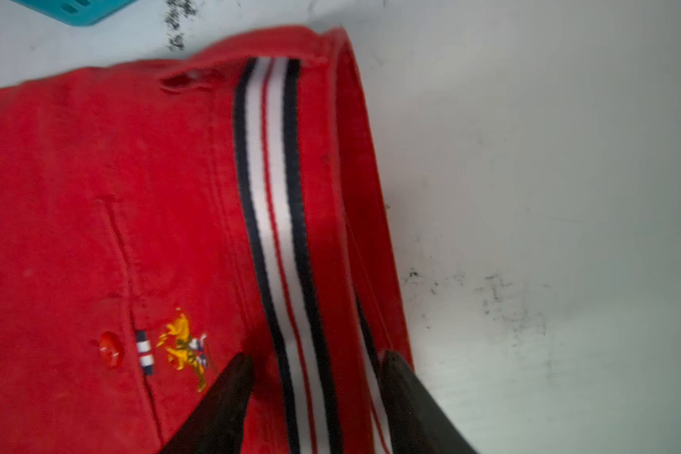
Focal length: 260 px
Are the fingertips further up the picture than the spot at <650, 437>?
Yes.
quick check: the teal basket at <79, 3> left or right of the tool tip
Left for the teal basket at <79, 3>.
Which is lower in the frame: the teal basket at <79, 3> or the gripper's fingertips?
The gripper's fingertips are lower in the frame.
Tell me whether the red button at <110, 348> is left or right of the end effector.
That's left.
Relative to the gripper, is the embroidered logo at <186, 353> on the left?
yes
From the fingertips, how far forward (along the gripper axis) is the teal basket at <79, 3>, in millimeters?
About 153 mm, forward only.
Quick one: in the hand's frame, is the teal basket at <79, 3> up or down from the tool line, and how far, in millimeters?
Move the gripper 125 mm up.
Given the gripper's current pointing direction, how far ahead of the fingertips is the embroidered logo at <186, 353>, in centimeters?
Close to 1.5 cm.
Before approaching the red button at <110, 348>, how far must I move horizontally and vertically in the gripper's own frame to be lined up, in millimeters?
The gripper should go 95 mm left and 20 mm down.
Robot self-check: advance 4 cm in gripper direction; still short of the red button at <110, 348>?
no
